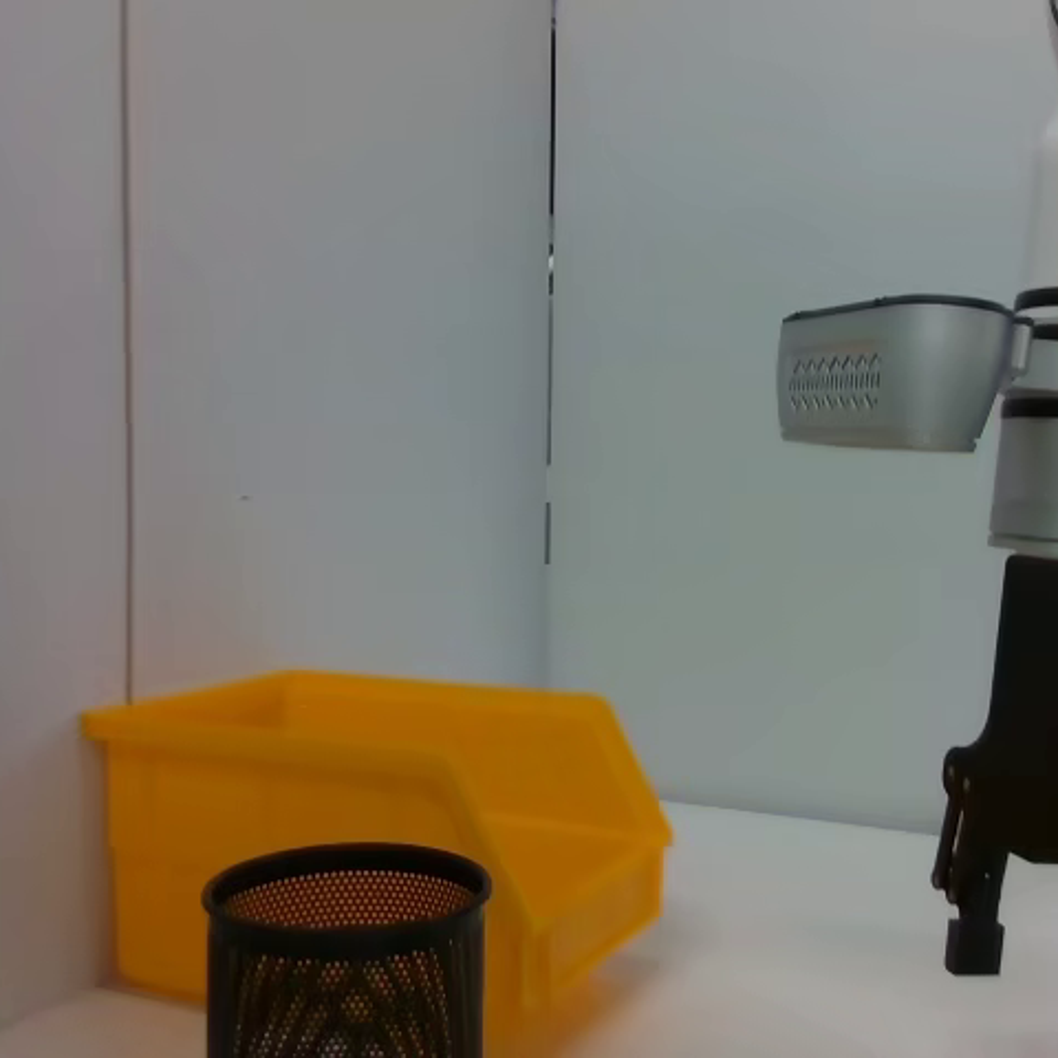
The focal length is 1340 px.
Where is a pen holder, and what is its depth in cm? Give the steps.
Location: (347, 948)
Edges: (208, 951), (483, 951)
Span in pixels = 483 - 208 = 275 px
Actual span ≈ 7.5 cm
Depth = focal length * actual span / span in pixels = 1340 * 7.5 / 275 = 36.5 cm
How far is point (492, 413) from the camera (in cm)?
87.8
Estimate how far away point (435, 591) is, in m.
0.823
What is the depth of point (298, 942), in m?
0.355
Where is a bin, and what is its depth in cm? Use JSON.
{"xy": [393, 803], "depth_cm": 50.8}
